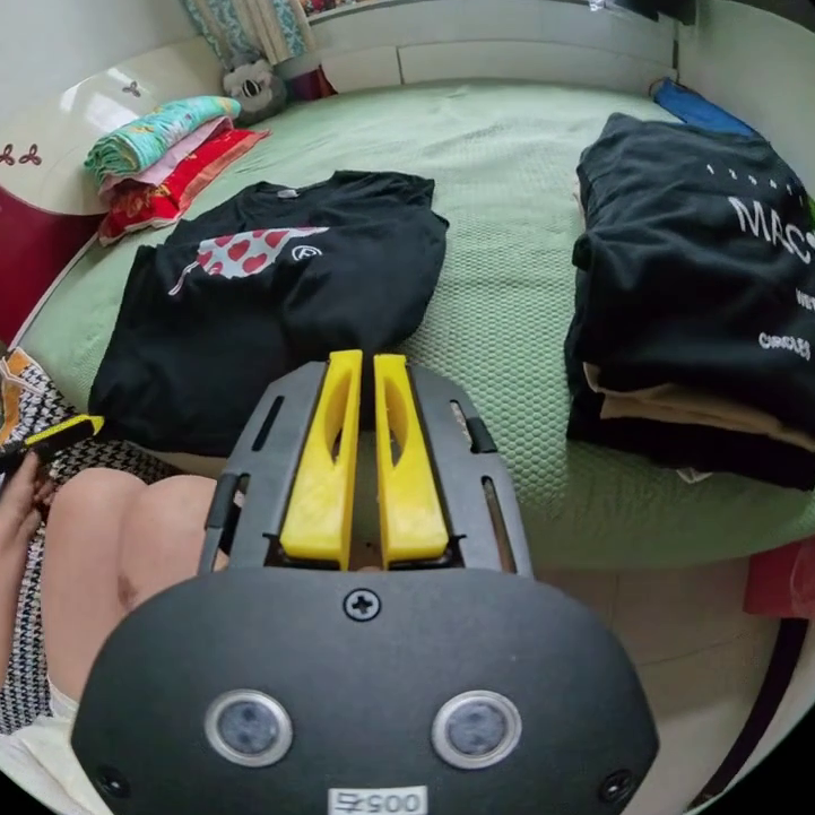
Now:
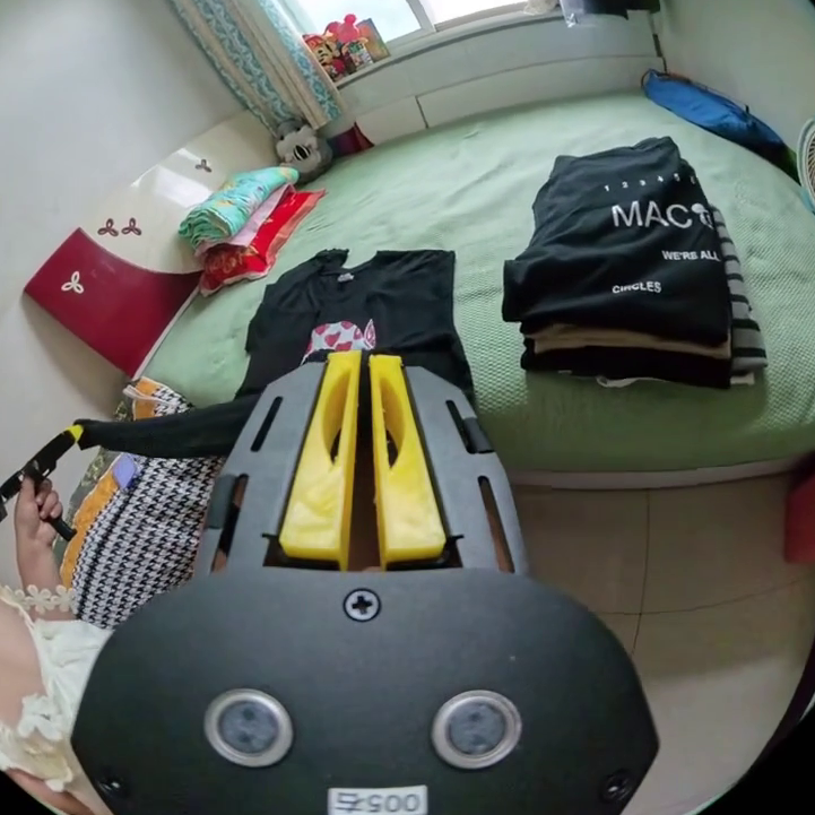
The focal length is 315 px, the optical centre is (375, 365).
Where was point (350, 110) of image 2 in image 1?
[318, 49]
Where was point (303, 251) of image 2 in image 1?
[225, 194]
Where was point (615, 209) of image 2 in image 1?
[735, 203]
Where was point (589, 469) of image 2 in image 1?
[617, 573]
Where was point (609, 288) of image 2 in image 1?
[756, 336]
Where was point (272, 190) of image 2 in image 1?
[204, 121]
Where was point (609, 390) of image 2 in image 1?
[686, 481]
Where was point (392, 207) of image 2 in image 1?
[350, 152]
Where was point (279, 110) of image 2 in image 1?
[237, 40]
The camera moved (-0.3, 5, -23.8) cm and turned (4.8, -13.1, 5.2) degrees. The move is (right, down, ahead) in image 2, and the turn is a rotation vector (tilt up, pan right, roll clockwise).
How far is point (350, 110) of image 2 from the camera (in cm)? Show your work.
Same point in image 1: (318, 49)
Lens distortion: too large to triangulate
Estimated depth ≈ 150.4 cm
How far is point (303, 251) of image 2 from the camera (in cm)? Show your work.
Same point in image 1: (225, 194)
Lens distortion: too large to triangulate
Estimated depth ≈ 106.2 cm
